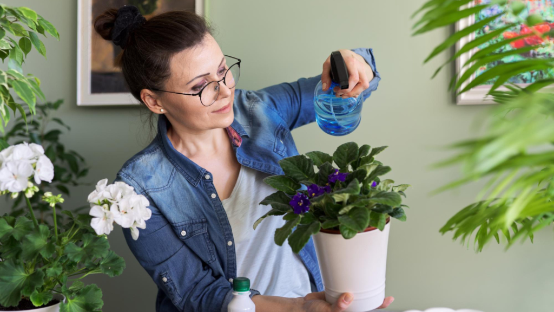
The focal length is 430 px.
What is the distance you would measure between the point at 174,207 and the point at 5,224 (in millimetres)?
479

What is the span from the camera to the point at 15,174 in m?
0.84

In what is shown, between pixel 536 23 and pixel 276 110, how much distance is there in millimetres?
953

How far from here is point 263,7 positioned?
1.57m

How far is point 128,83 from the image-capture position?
4.48 feet

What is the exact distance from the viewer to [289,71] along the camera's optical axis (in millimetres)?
1570

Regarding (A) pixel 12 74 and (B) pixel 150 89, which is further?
(B) pixel 150 89

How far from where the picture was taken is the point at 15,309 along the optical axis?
911 mm

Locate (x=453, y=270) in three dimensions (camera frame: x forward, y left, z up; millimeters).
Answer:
(1460, -597, -386)

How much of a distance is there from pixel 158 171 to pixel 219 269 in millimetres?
350

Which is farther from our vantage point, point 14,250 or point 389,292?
point 389,292

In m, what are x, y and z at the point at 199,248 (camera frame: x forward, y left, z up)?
(1.30, 0.23, -0.28)

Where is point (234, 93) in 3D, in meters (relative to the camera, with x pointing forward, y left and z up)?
(1.43, 0.14, 0.21)

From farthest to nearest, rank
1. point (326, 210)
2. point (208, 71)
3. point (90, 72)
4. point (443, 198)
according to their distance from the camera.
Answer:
point (90, 72)
point (443, 198)
point (208, 71)
point (326, 210)

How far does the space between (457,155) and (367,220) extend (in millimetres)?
315

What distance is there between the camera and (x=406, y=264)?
1.50 metres

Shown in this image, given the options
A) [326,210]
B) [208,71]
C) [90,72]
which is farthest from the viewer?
[90,72]

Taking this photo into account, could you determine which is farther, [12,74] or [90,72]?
[90,72]

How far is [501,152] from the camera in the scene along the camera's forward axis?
15.6 inches

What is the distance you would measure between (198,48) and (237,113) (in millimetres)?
295

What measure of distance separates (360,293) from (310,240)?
511mm

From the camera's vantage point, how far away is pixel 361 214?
0.77 metres

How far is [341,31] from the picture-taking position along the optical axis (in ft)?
4.92
